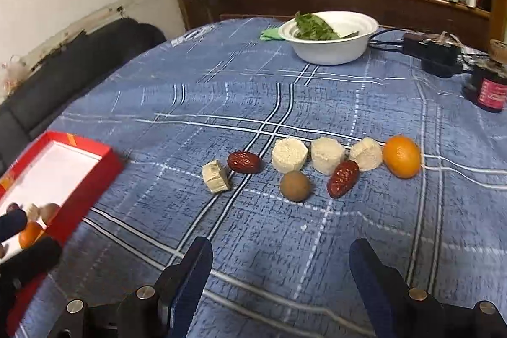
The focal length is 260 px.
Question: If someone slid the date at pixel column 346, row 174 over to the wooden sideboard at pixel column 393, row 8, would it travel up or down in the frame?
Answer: up

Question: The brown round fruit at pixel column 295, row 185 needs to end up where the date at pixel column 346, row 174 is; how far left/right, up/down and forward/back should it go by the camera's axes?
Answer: right by 3.7 cm, up by 0.8 cm, forward by 0.5 cm

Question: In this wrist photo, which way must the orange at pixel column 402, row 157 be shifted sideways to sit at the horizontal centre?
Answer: left

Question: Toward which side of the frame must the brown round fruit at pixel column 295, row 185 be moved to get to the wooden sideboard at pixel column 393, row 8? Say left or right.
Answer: right

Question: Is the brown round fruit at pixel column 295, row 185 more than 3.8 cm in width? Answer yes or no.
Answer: no

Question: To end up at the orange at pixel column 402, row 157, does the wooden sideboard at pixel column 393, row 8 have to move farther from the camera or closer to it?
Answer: closer

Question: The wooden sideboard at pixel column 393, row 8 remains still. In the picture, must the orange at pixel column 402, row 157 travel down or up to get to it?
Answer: up

